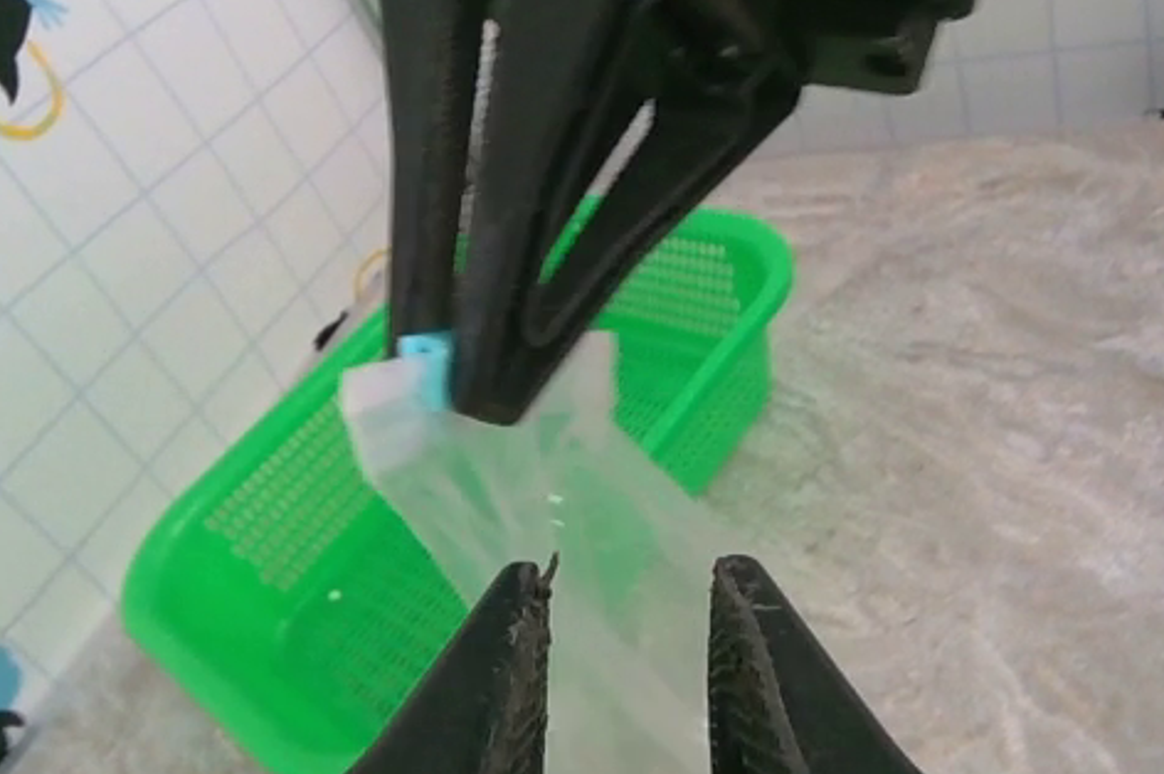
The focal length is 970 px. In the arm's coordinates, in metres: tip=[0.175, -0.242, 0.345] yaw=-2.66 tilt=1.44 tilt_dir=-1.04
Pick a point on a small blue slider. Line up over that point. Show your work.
Small blue slider: pixel (435, 348)
Spot straight below the gripper: below the image
Error right in the image ≈ -0.028 m
Error up in the image ≈ 0.048 m
Image right, in the arm's axes = (cos(yaw), sin(yaw)) = (cos(-2.66), sin(-2.66)) = (-0.886, -0.463)
Image up, in the arm's axes = (-sin(yaw), cos(yaw)) = (0.463, -0.886)
Move = error right * image right + error up * image up = -0.028 * (-0.886, -0.463) + 0.048 * (0.463, -0.886) = (0.047, -0.030) m
Target = tip + move = (0.175, -0.242) + (0.047, -0.030) = (0.222, -0.272) m
Length of the move = sqrt(0.047^2 + (-0.030)^2) = 0.056 m
Lined up already (within 0.02 m)? 0.056 >= 0.02, so no
